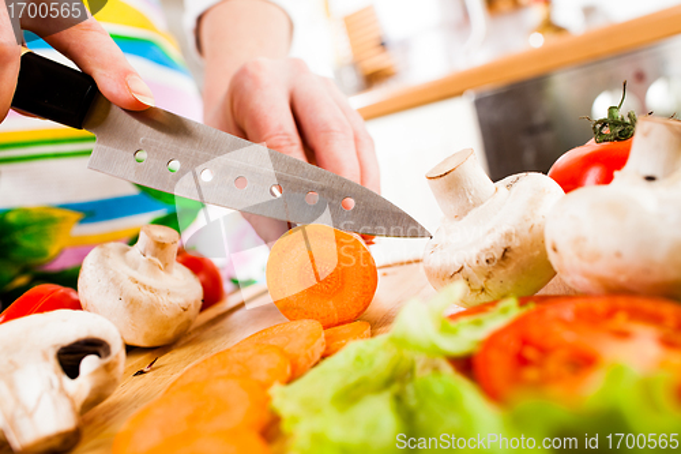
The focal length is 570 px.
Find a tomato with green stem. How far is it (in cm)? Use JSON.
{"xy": [598, 152], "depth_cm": 28.4}
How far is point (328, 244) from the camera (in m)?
0.28
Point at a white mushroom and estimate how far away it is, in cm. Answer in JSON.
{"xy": [489, 231], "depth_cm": 23.3}
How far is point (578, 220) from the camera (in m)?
0.19
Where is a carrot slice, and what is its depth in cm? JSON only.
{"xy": [241, 366], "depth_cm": 20.0}
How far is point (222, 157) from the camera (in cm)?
29.1
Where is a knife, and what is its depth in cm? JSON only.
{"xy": [200, 158], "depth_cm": 29.1}
